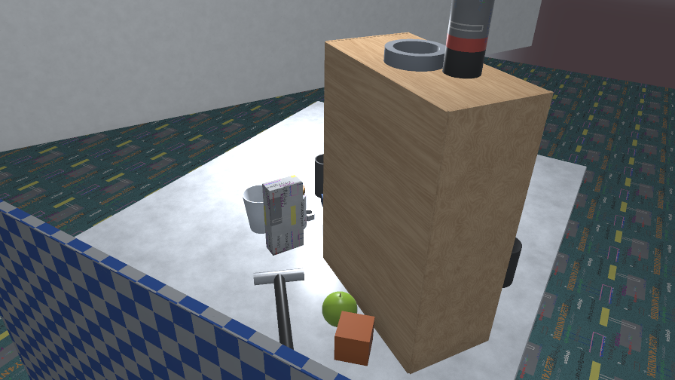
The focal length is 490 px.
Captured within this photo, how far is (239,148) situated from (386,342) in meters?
0.929

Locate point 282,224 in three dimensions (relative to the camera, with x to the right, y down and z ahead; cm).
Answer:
(-12.8, 7.9, 113.7)

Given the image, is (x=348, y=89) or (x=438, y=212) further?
(x=348, y=89)

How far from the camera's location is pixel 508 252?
84.2 cm

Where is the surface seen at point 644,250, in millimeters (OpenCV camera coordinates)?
(1517, 300, 2426)

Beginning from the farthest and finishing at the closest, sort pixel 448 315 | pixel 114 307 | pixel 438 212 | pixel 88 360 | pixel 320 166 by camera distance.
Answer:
pixel 320 166
pixel 88 360
pixel 448 315
pixel 114 307
pixel 438 212

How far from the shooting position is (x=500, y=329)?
0.985 meters

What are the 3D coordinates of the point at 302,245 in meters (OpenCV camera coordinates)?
(-0.086, 0.136, 1.203)

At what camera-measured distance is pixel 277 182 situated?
43.51 inches

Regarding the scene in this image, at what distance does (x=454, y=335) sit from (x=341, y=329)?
20.6 cm

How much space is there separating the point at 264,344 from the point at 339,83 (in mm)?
485

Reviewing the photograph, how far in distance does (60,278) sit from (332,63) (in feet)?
1.969

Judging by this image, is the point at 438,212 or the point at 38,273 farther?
the point at 38,273

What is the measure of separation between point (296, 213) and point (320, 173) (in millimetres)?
234

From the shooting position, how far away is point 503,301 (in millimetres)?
1055

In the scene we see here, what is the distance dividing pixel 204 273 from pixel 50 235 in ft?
1.253

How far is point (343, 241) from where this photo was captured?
103.1 cm

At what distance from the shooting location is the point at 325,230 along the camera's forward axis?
43.86 inches

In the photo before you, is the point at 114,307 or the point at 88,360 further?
the point at 88,360

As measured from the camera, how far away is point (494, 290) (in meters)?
0.882

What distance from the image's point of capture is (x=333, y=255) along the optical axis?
1101mm

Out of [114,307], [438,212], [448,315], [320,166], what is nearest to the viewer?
[438,212]

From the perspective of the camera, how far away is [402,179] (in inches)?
29.89
